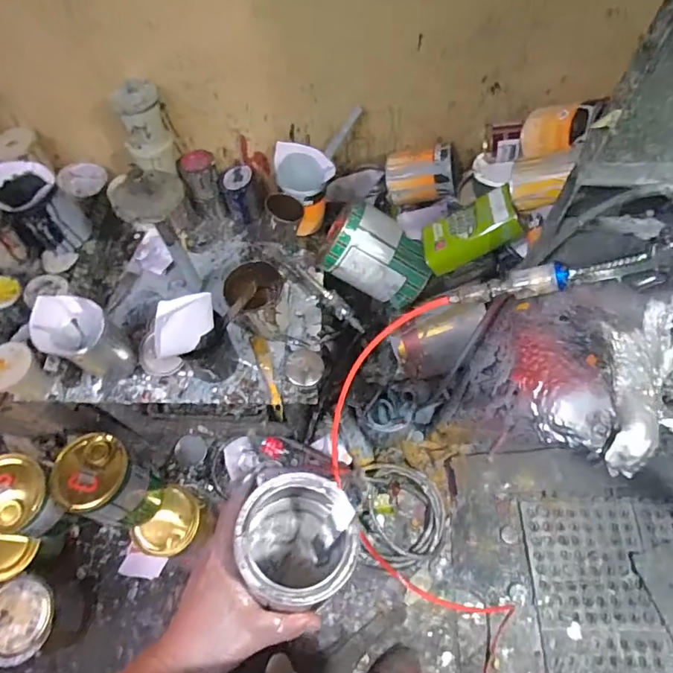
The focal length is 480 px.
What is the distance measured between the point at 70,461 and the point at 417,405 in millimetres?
846

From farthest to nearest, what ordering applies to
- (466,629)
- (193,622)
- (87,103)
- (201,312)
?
(466,629), (87,103), (201,312), (193,622)

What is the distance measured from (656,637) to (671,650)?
0.041 m

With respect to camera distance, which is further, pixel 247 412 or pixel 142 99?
pixel 247 412

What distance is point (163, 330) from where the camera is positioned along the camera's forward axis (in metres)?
0.793

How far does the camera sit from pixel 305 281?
41.24 inches

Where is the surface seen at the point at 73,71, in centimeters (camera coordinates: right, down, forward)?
(-56.4, -56.9, 103.1)

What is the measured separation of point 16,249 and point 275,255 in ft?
1.744

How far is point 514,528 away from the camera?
139.1 centimetres

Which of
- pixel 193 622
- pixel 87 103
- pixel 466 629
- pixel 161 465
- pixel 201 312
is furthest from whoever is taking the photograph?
pixel 161 465

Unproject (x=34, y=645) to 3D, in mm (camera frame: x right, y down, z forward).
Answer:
(-684, 699, 1089)

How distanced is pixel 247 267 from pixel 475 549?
1027mm

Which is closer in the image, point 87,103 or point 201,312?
point 201,312

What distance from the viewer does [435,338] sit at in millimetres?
1012

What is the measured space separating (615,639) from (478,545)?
401mm

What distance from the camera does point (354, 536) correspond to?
42.6cm

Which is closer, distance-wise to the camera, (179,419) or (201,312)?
(201,312)

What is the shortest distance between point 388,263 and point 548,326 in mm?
437

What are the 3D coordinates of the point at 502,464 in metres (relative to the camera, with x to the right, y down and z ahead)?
(0.498, 0.386, 1.445)

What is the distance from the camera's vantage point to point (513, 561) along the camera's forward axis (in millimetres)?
1354

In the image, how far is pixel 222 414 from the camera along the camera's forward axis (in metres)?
1.375

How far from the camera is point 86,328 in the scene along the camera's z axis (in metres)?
0.917

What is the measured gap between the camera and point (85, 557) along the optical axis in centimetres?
137.5
